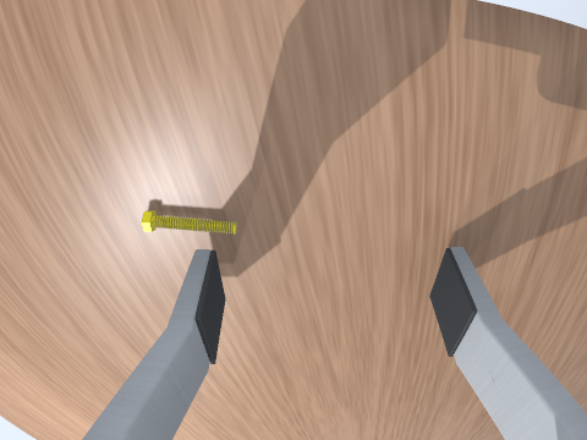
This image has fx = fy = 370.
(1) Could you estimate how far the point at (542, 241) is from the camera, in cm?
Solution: 11.3 cm
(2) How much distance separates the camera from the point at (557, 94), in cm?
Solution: 8.0 cm
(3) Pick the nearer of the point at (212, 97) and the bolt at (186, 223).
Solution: the point at (212, 97)
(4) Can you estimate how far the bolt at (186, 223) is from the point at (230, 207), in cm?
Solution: 1.4 cm
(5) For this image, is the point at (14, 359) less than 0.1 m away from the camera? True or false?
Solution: false
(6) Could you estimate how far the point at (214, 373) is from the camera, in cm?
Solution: 17.5 cm
